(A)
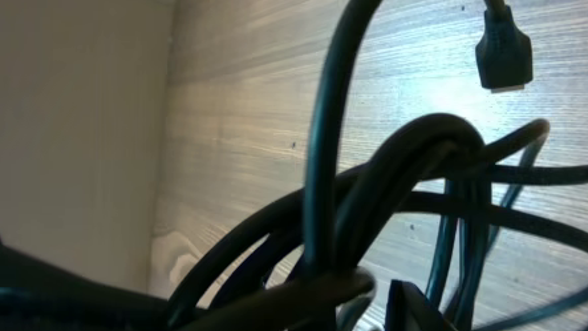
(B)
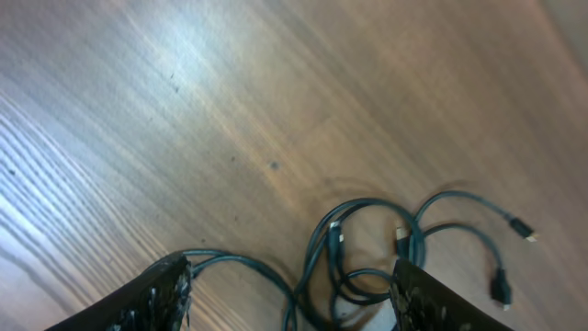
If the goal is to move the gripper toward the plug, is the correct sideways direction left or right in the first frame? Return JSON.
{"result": "right"}
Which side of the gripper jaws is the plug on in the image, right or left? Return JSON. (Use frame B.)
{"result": "right"}
